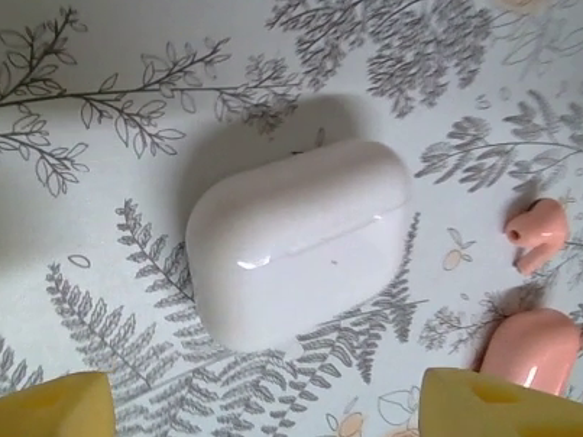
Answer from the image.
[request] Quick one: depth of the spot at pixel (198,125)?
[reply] Estimated at 0.122 m.
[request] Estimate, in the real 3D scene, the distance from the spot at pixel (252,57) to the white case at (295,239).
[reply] Around 0.042 m.
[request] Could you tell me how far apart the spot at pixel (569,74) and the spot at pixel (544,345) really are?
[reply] 0.102 m
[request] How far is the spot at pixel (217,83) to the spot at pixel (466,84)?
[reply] The distance is about 0.085 m.
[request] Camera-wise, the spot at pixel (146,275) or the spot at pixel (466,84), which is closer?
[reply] Should be the spot at pixel (146,275).
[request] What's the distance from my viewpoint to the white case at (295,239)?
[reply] It's 0.122 m away.
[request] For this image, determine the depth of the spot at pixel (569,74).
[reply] The camera is 0.202 m from the spot at pixel (569,74).
